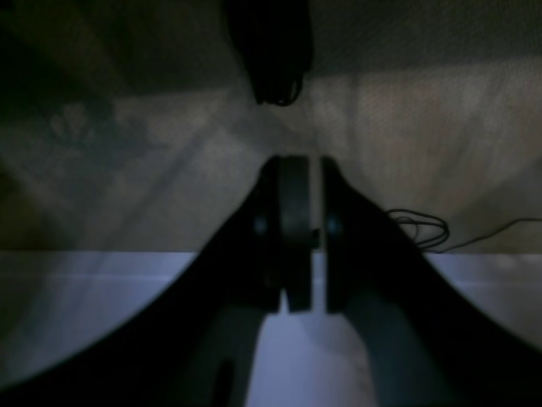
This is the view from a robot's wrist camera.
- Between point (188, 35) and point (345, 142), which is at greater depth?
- point (345, 142)
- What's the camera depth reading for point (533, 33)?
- approximately 50.1 cm
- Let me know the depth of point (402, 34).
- approximately 53.9 cm
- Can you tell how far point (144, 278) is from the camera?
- approximately 118.3 cm
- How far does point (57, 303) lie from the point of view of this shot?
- approximately 118.8 cm
